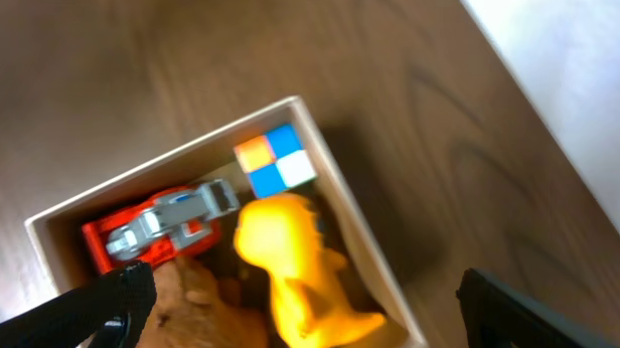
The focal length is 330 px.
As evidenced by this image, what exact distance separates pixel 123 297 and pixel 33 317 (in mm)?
21

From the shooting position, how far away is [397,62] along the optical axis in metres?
0.348

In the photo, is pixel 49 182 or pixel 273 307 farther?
pixel 49 182

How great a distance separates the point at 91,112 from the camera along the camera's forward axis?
304 millimetres

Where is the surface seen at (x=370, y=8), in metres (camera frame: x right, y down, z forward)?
(0.066, -0.180, 0.353)

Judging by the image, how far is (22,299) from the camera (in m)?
0.275

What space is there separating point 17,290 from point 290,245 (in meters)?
0.247

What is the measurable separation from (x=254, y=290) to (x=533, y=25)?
1.192 feet

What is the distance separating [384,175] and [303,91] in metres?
0.119

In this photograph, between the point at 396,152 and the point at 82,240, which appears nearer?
the point at 82,240

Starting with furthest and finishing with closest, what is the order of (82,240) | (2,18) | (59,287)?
(2,18) > (82,240) > (59,287)

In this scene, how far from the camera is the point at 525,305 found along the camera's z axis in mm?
71

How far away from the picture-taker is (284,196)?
246 mm

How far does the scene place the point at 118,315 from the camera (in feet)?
0.263

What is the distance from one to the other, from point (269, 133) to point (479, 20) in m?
0.280

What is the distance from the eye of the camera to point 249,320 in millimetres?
249

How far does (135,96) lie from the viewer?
0.311m

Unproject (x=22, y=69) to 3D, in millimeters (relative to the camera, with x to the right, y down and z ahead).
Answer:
(-273, -99, 302)

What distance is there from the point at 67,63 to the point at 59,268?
0.694ft

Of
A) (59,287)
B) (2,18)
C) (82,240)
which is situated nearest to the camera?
(59,287)

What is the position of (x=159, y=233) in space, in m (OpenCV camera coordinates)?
(-0.101, 0.040, 0.217)

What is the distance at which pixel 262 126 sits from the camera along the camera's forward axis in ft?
0.807
